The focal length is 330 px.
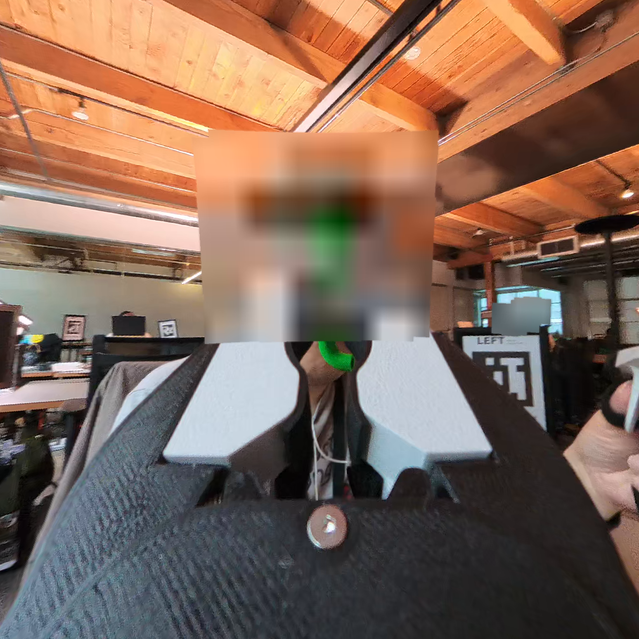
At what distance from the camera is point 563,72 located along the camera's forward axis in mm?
2421

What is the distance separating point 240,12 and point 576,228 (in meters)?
3.05

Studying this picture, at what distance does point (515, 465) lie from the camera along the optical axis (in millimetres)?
63

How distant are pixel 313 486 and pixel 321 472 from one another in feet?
0.08

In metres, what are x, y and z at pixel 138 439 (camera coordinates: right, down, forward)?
(-0.036, 0.024, 0.071)

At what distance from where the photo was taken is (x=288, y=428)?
7.2 cm

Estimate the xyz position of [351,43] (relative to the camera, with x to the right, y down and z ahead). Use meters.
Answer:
(0.274, -2.299, 2.587)

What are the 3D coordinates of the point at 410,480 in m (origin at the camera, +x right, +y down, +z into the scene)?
(0.017, 0.028, 0.061)

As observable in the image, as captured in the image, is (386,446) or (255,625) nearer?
(255,625)

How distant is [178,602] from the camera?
0.153 feet

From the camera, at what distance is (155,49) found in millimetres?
2733

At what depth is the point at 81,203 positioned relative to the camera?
4.43 m

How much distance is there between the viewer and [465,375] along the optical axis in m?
0.08

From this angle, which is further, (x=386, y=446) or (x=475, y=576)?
(x=386, y=446)

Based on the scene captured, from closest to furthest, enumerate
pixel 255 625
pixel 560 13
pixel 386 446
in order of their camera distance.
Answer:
pixel 255 625 < pixel 386 446 < pixel 560 13

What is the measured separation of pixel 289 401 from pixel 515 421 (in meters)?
0.05

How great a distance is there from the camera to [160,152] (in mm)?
4166

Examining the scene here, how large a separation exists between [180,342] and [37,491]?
1136mm

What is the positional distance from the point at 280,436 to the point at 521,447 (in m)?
0.05

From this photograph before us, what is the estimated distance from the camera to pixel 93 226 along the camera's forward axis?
15.780 feet

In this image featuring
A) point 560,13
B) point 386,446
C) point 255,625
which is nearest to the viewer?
point 255,625

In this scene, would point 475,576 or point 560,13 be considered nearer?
point 475,576

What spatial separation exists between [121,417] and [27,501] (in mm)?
1698
